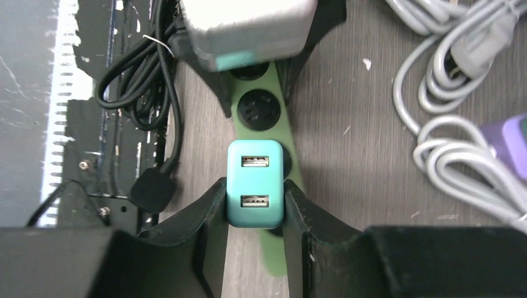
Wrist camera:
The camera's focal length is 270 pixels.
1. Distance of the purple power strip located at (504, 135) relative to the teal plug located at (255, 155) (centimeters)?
about 20.4 centimeters
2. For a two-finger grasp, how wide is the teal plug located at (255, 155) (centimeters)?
about 2.5 centimeters
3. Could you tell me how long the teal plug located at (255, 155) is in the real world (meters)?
about 0.039 meters
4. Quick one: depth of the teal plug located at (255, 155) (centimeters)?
about 12.0 centimeters
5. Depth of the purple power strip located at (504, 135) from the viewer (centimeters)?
about 20.1 centimeters
